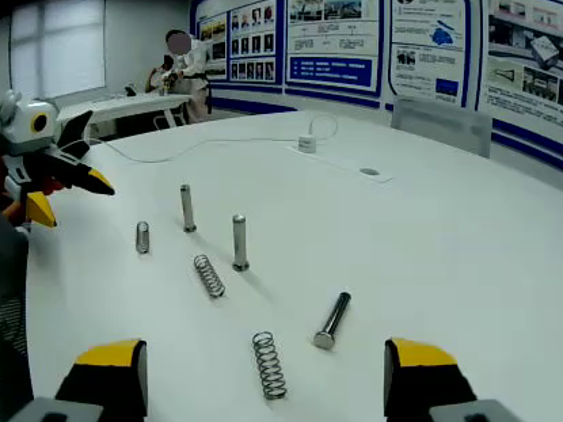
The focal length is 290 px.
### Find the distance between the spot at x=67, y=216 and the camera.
Roughly 35.2 cm from the viewpoint.

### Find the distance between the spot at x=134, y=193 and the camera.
Roughly 43.1 cm from the viewpoint.

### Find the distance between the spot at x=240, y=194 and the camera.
Roughly 43.9 cm from the viewpoint.

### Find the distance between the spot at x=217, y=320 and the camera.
Roughly 22.0 cm from the viewpoint.

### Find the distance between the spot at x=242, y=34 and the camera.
Roughly 323.4 cm from the viewpoint.

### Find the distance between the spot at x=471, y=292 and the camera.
Roughly 25.0 cm from the viewpoint.

